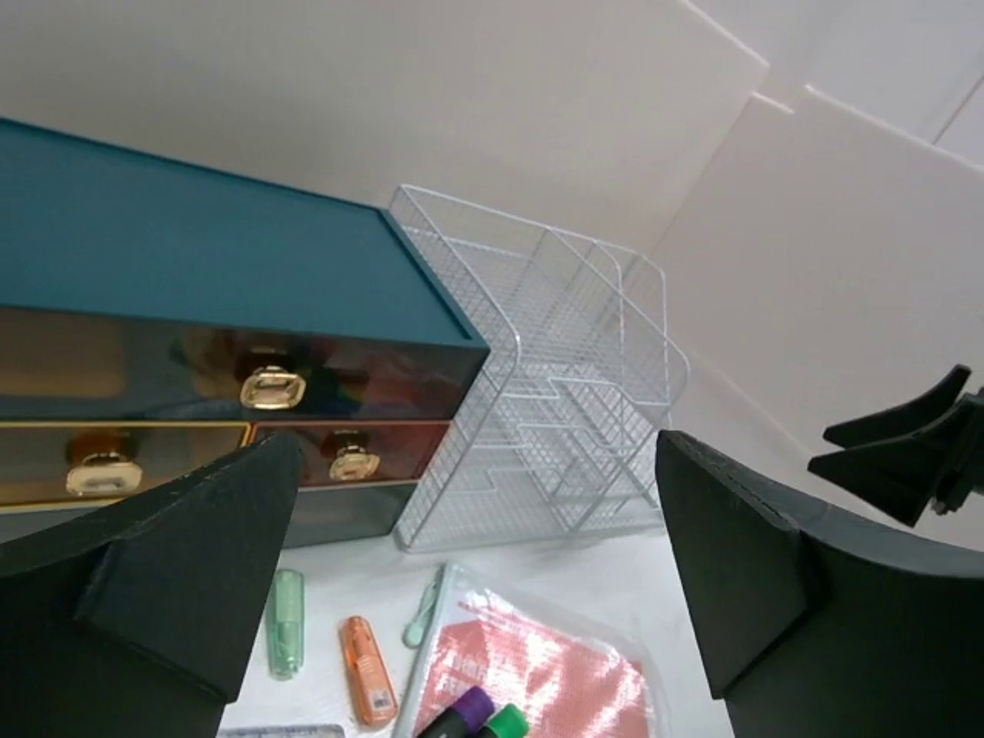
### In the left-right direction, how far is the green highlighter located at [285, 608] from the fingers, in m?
Left 0.158 metres.

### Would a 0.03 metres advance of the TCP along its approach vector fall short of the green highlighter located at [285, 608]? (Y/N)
Y.

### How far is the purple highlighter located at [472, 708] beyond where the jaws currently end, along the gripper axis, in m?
0.012 metres.

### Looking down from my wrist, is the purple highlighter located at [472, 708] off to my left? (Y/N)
Y.

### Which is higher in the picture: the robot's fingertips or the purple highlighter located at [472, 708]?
The robot's fingertips.

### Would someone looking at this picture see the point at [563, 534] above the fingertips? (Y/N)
N.

